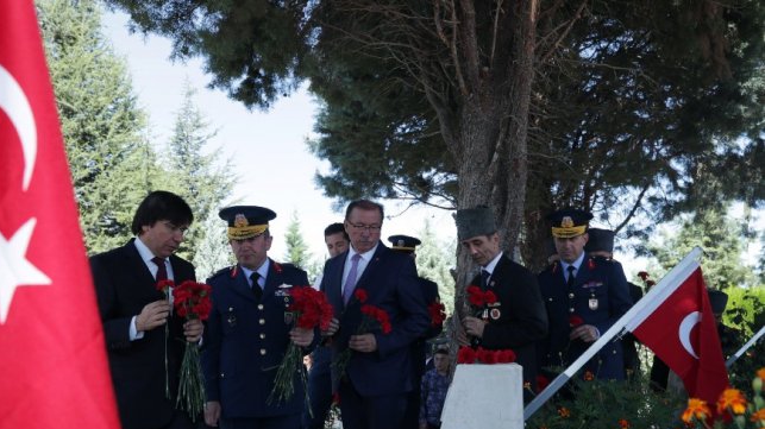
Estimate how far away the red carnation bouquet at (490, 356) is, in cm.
442.6
